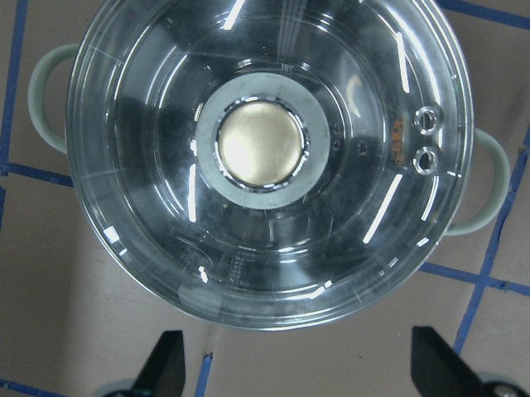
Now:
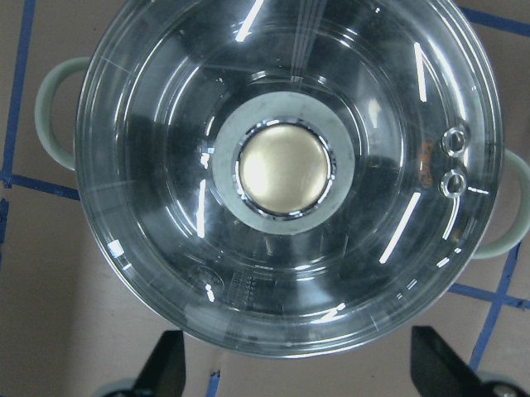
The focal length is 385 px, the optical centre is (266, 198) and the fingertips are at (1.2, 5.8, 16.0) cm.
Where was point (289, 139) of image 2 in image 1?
[264, 115]
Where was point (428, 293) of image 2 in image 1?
[406, 267]
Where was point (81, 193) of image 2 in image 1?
[73, 175]
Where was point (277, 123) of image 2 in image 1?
[254, 100]
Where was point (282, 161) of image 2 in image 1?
[258, 136]
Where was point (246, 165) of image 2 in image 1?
[225, 140]
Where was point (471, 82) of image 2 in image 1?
[444, 65]
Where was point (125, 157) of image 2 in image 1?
[115, 138]
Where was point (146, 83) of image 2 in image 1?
[136, 69]
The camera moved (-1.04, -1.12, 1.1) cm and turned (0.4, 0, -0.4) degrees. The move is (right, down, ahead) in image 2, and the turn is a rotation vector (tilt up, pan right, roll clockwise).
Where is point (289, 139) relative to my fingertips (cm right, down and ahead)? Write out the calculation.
Same point in image 1: (264, 115)
Lens distortion: small
Corrected for the turn = (264, 115) rotated by (-0.4, 0, 0.4) degrees = (265, 118)
Parallax in x = 265 - 289 = -24 px
Pixels from centre = 265 - 266 = -1 px
Depth = (focal length × move right - pixels from centre × move ahead) / parallax = (385 × (-1.04) - (-1) × 1.1) / (-24) = (-400.4 - (-1.1)) / (-24) = -399.3 / (-24) = 16.6 cm
Right of the camera = (x - centre x) × depth / focal length = (289 - 266) × 16.6 / 385 = 1.0 cm
Down from the camera = (y - centre y) × depth / focal length = (139 - 198) × 16.6 / 385 = -2.5 cm
From the fingertips = (right, down, depth) - fingertips = (1.0, -2.5, 16.6) - (1.2, 5.8, 16.0) = (-0.2, -8.3, 0.6) cm
Would the fingertips close on that exact spot? no
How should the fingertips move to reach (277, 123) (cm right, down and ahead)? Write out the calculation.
Same point in image 1: (254, 100)
Lens distortion: small
Corrected for the turn = (254, 100) rotated by (-0.4, 0, 0.4) degrees = (255, 103)
Parallax in x = 255 - 277 = -22 px
Pixels from centre = 255 - 266 = -11 px
Depth = (focal length × move right - pixels from centre × move ahead) / parallax = (385 × (-1.04) - (-11) × 1.1) / (-22) = (-400.4 - (-12.1)) / (-22) = -388.3 / (-22) = 17.7 cm
Right of the camera = (x - centre x) × depth / focal length = (277 - 266) × 17.7 / 385 = 0.5 cm
Down from the camera = (y - centre y) × depth / focal length = (123 - 198) × 17.7 / 385 = -3.4 cm
From the fingertips = (right, down, depth) - fingertips = (0.5, -3.4, 17.7) - (1.2, 5.8, 16.0) = (-0.7, -9.2, 1.7) cm
Would the fingertips close on that exact spot? no
